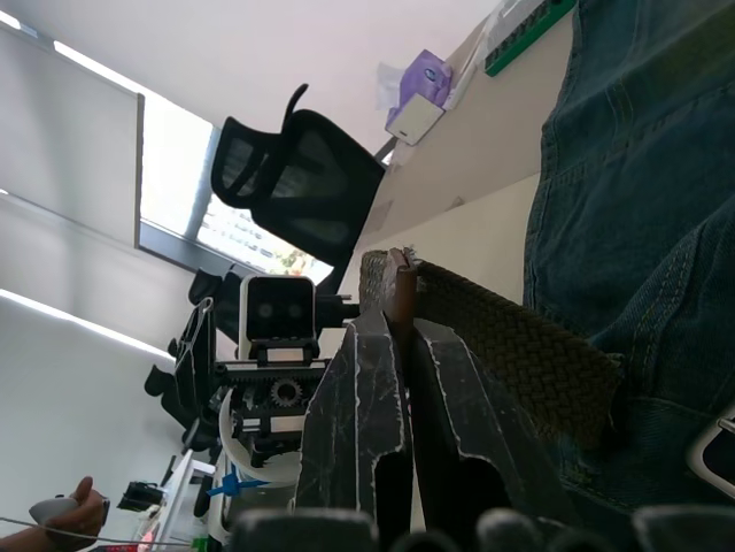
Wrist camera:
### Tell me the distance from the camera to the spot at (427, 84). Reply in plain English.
In camera coordinates, the spot at (427, 84) has a depth of 28.4 in.

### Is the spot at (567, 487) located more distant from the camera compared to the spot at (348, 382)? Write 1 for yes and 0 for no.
1

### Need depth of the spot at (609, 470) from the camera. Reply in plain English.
The camera depth at the spot at (609, 470) is 7.7 in.

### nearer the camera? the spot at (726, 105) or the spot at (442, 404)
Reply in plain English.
Between the spot at (726, 105) and the spot at (442, 404), the one more in the foreground is the spot at (442, 404).

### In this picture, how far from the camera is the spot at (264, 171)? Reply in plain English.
In camera coordinates, the spot at (264, 171) has a depth of 47.5 in.

